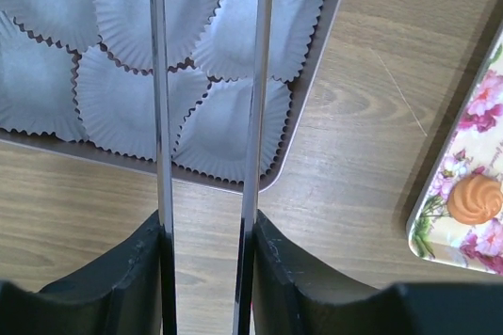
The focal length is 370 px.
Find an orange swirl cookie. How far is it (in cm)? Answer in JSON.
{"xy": [476, 201], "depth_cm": 28.0}
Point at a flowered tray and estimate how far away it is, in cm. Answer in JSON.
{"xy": [478, 145], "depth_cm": 27.8}
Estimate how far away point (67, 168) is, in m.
0.268
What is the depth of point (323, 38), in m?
0.201
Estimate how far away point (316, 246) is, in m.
0.304
